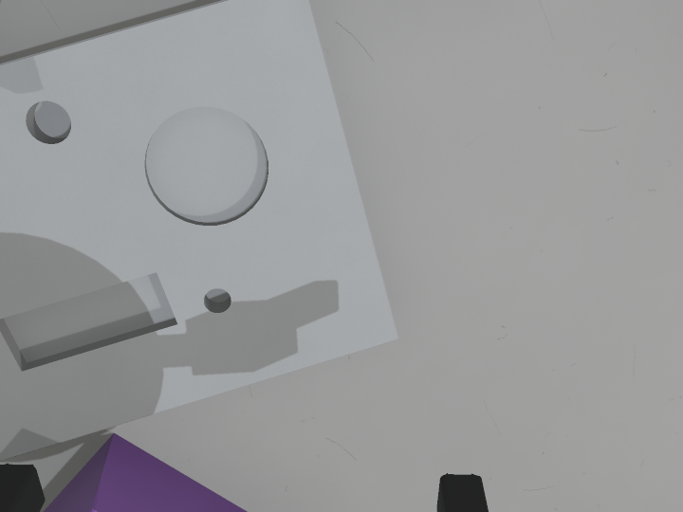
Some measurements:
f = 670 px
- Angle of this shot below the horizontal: 67 deg
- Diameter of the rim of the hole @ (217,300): 0.9 centimeters
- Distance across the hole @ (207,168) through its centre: 3.7 centimeters
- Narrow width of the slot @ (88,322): 2.0 centimeters
